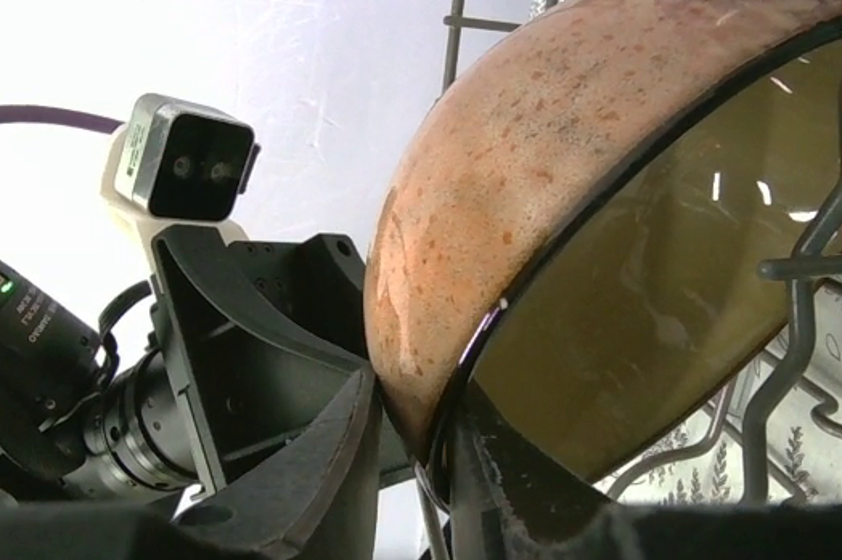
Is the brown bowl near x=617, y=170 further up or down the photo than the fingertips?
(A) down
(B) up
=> B
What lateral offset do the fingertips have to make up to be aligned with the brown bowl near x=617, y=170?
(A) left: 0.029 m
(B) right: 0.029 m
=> B
